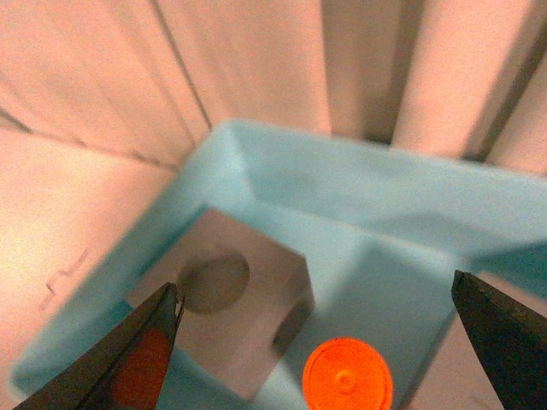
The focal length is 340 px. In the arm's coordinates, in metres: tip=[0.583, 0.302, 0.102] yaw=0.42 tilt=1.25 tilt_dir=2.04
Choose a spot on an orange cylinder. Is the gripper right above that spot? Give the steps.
Orange cylinder: at (349, 377)
Going straight down, the gripper lands at: (316, 379)
Error right in the picture: about 0.017 m
Error up in the picture: about 0.000 m
Picture right, in the arm's axes = (cos(yaw), sin(yaw)) = (cos(0.42), sin(0.42)) = (0.913, 0.408)
Picture up, in the arm's axes = (-sin(yaw), cos(yaw)) = (-0.408, 0.913)
Move = error right * picture right + error up * picture up = 0.017 * (0.913, 0.408) + 0.000 * (-0.408, 0.913) = (0.016, 0.007) m
New position = tip + move = (0.583, 0.302) + (0.016, 0.007) = (0.599, 0.309) m
Distance to move = sqrt(0.016^2 + 0.007^2) = 0.017 m
Lined up (within 0.02 m)? 0.017 < 0.02, so yes
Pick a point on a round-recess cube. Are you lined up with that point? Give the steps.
Round-recess cube: at (220, 299)
Going straight down, the gripper lands at: (316, 379)
Error right in the picture: about -0.056 m
Error up in the picture: about 0.049 m
Picture right, in the arm's axes = (cos(yaw), sin(yaw)) = (cos(0.42), sin(0.42)) = (0.913, 0.408)
Picture up, in the arm's axes = (-sin(yaw), cos(yaw)) = (-0.408, 0.913)
Move = error right * picture right + error up * picture up = -0.056 * (0.913, 0.408) + 0.049 * (-0.408, 0.913) = (-0.071, 0.022) m
New position = tip + move = (0.583, 0.302) + (-0.071, 0.022) = (0.512, 0.324) m
Distance to move = sqrt((-0.071)^2 + 0.022^2) = 0.074 m
Lined up (within 0.02 m)? 0.074 >= 0.02, so no
